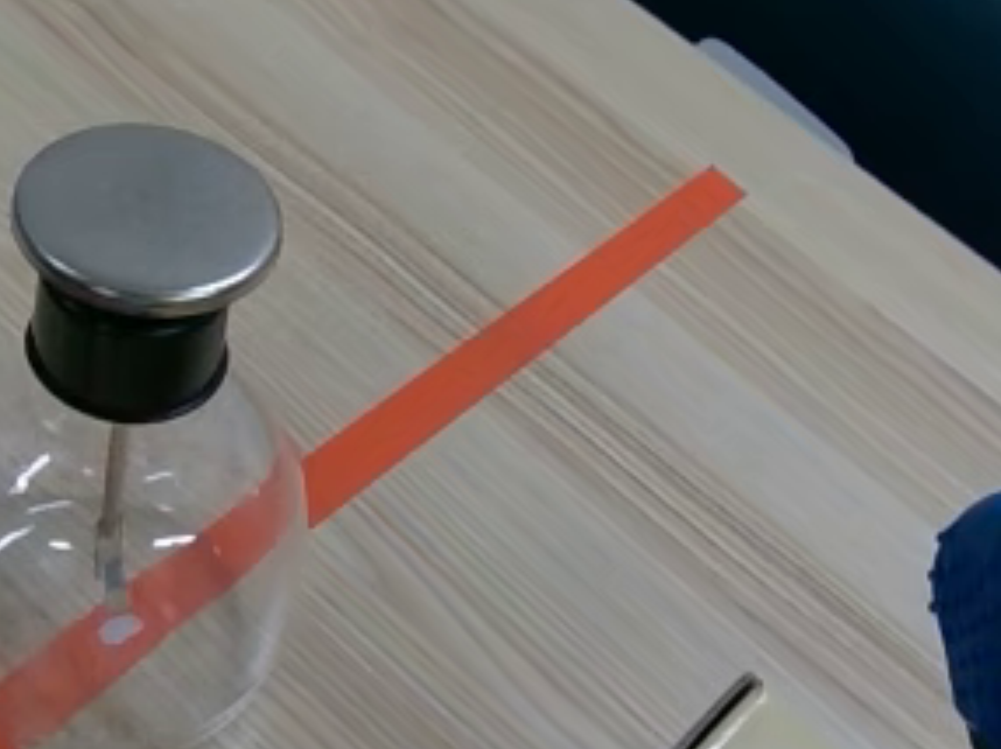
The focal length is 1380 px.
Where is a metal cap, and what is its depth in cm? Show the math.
Location: (138, 218)
Edges: (12, 222), (278, 222)
Size in pixels = 278 - 12 = 266 px
Actual size ≈ 5.0 cm
Distance from the camera = focal length × actual size / size in pixels = 1380 × 5.0 / 266 = 25.9 cm
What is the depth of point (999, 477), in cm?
50.4
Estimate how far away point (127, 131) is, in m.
0.27
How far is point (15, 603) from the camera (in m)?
0.30
